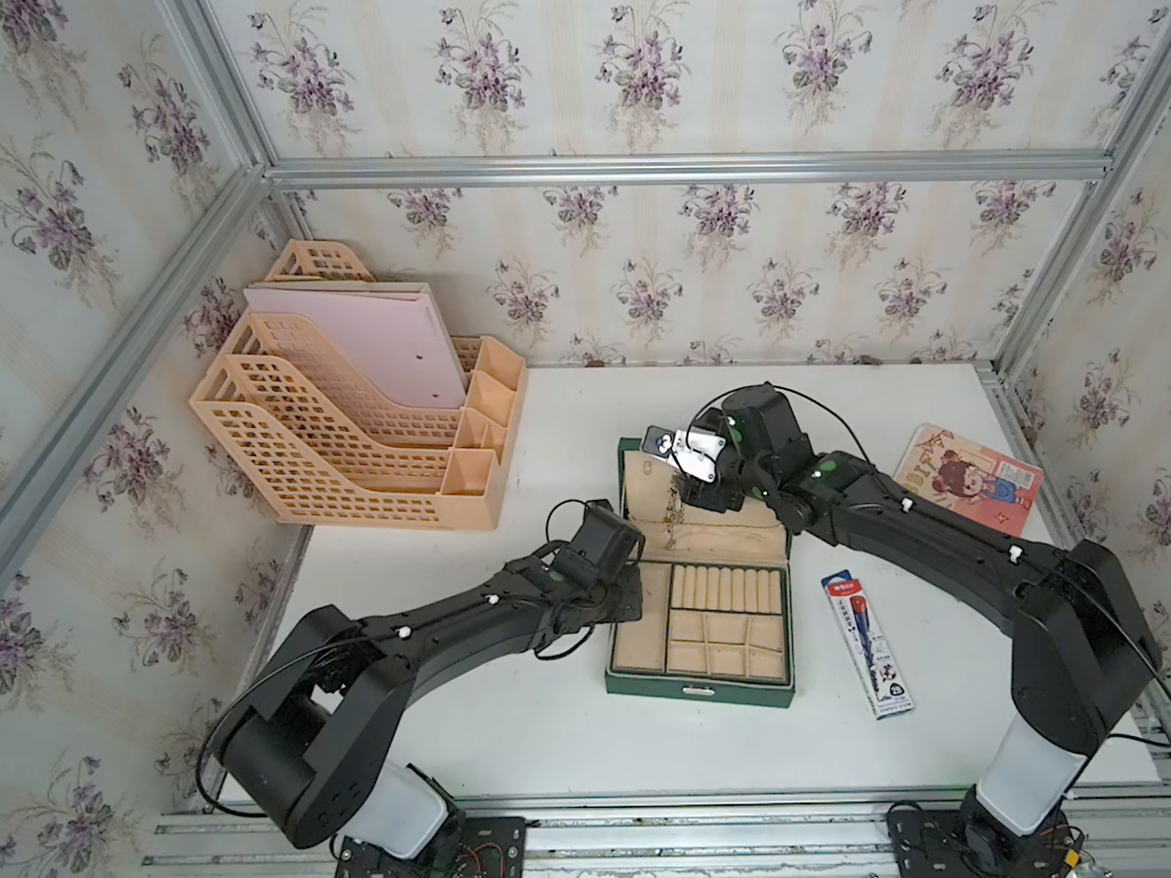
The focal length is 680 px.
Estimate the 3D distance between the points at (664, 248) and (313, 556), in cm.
71.1
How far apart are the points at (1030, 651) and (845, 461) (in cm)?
23.3
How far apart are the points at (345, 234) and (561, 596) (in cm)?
76.3
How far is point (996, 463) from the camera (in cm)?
109.0
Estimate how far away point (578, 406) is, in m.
1.187
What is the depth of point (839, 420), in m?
0.685
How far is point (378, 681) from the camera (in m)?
0.442
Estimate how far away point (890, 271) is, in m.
1.144
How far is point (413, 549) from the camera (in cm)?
99.4
